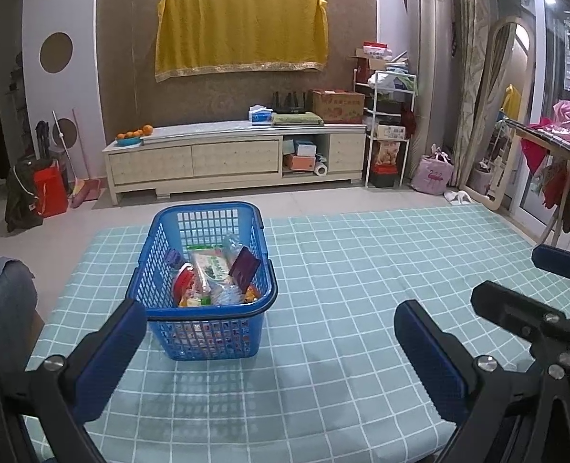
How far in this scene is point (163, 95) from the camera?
5.678 ft

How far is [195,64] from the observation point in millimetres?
1603

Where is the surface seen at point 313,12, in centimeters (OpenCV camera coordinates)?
(21.4, -147.1, 156.5)

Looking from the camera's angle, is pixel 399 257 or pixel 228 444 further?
pixel 399 257

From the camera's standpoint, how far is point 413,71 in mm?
1717

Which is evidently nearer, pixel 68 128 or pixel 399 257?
pixel 399 257

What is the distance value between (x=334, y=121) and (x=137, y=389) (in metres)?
1.84

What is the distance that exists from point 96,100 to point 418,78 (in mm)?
2283

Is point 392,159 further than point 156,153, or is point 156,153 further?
point 392,159

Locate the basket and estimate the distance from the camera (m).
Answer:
(202,281), 0.438 m

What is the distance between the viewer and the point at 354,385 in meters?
0.35

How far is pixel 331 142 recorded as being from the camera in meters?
1.82

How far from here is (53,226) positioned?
56.55 inches

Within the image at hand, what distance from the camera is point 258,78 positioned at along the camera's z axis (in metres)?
1.82

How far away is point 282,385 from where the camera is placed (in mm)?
350

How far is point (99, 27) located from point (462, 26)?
2.60m

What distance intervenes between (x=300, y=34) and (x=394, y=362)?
1.97 m

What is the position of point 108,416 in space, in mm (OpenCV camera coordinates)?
(-223, 245, 271)
